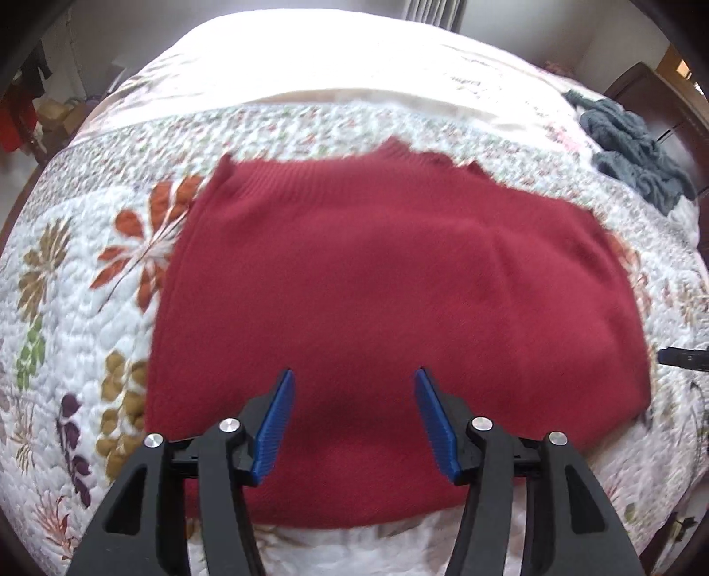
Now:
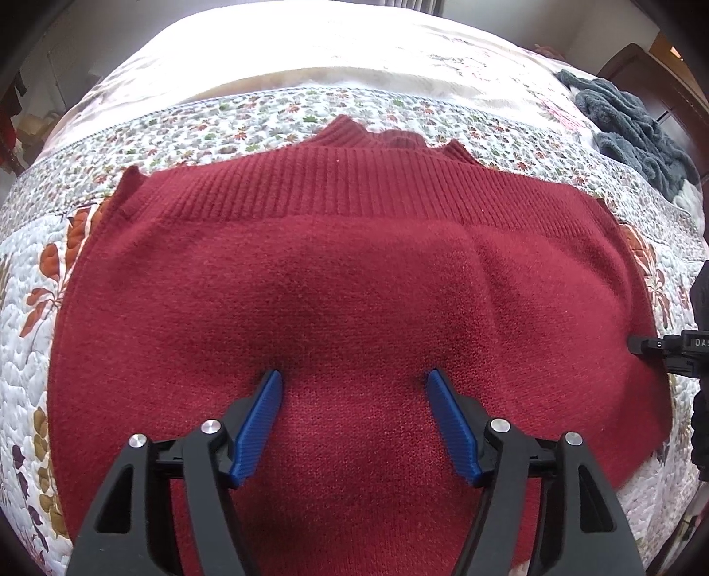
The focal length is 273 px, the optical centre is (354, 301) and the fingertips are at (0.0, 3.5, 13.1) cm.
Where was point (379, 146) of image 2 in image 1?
[419, 164]
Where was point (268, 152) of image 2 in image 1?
[338, 159]
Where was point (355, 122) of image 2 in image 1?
[402, 143]
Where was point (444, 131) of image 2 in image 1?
[467, 151]
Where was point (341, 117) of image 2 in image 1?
[391, 138]
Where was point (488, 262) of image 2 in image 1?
[501, 255]
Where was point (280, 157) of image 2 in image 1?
[348, 164]
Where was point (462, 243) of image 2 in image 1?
[480, 237]
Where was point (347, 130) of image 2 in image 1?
[396, 149]
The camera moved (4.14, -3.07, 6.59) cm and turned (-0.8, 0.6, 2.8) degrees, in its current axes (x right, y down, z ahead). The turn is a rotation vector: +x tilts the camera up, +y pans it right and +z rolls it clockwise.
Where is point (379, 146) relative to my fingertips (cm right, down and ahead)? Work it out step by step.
Same point in image 1: (419, 164)
Lens distortion: too large to triangulate
Estimated depth ≈ 18.7 cm
Right of the camera ≈ 1.9 cm
Down from the camera ≈ -12.1 cm
From the fingertips = (right, down, depth) − fingertips = (1.9, -12.1, 18.7) − (0.0, 3.5, 13.1) = (1.9, -15.6, 5.6) cm
Between the fingers? no
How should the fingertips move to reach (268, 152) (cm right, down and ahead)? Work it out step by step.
Same point in image 1: (338, 159)
Lens distortion: too large to triangulate
Estimated depth ≈ 16.6 cm
Right of the camera ≈ -6.1 cm
Down from the camera ≈ -10.6 cm
From the fingertips = (right, down, depth) − fingertips = (-6.1, -10.6, 16.6) − (0.0, 3.5, 13.1) = (-6.1, -14.1, 3.5) cm
Between the fingers? no
